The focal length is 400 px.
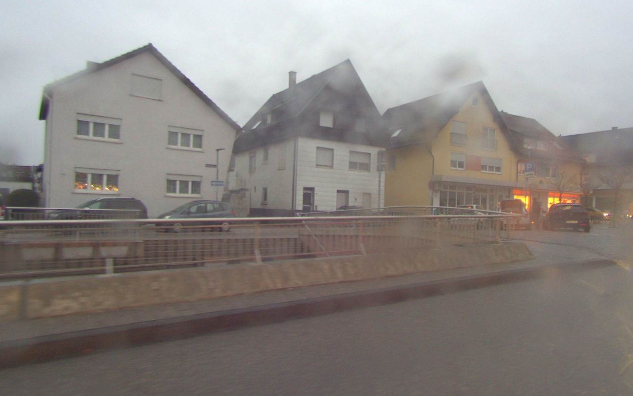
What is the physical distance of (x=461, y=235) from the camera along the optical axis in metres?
10.6

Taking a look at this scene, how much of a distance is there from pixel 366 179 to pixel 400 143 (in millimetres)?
6622

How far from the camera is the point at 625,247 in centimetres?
1238

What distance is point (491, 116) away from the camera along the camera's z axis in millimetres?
39665

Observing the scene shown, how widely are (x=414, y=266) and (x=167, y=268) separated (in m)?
8.89

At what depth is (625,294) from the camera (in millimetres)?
6735

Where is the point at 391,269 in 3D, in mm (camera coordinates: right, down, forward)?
(1320, 1211, 7166)

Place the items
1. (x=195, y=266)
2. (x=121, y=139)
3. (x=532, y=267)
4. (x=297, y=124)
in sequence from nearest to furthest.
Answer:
(x=532, y=267) < (x=195, y=266) < (x=121, y=139) < (x=297, y=124)

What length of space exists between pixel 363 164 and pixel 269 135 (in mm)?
8215

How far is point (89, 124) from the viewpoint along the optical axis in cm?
2166

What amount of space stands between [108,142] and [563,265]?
21861 millimetres

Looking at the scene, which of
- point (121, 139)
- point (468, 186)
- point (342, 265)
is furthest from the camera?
point (468, 186)

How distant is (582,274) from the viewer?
830 centimetres

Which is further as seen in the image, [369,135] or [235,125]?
[369,135]

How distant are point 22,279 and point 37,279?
0.34 m

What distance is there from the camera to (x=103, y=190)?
72.3 feet

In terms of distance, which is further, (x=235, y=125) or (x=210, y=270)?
(x=235, y=125)

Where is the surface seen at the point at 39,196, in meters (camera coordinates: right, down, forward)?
(-16.71, -0.10, 24.10)

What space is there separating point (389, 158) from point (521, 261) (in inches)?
1243

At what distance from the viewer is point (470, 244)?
8561 mm

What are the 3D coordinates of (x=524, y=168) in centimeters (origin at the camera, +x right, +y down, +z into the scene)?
(1354, -186, 2658)

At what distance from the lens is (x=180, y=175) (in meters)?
24.6

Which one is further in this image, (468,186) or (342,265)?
(468,186)
